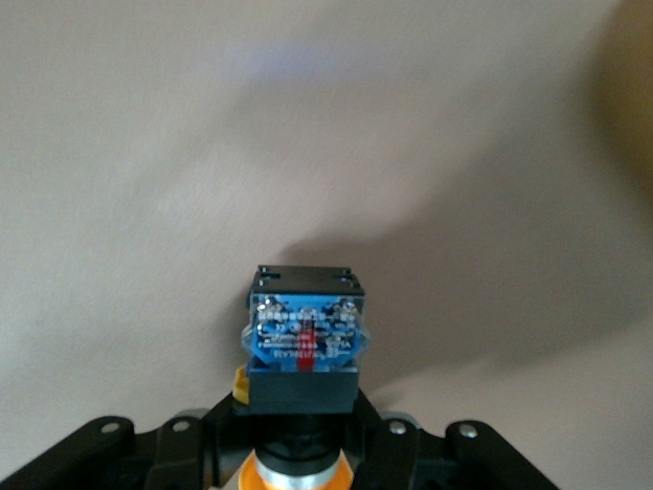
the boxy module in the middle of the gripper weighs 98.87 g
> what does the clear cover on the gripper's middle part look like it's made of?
see-through plastic
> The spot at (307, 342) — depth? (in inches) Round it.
That's 4 inches.
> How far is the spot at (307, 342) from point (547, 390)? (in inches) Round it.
Somewhere around 4 inches.
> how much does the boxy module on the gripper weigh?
98.87 g
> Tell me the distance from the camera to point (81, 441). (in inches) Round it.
4 inches or so.
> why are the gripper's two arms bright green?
they're not green, they're black
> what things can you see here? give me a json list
["black gripper arms", "boxy module with a clear cover", "orange part with a silvery ring", "pale surface", "blurry tan rounded thing", "shadow"]
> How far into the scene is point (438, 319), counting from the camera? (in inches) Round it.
Depth: 6 inches.
